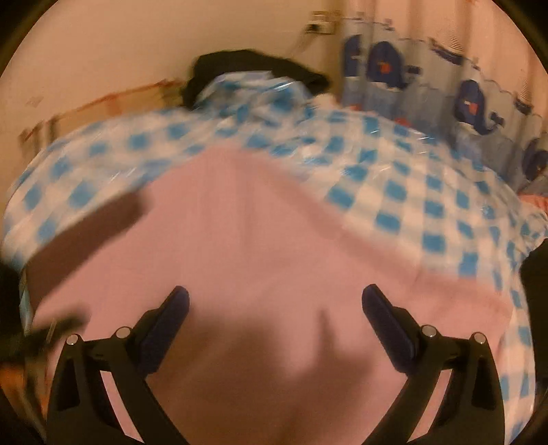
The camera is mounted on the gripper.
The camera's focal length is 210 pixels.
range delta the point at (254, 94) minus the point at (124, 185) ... 0.145 m
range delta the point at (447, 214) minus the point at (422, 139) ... -0.165 m
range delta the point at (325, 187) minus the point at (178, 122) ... -0.087 m
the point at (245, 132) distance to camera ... 0.575 m
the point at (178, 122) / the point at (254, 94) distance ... 0.265 m
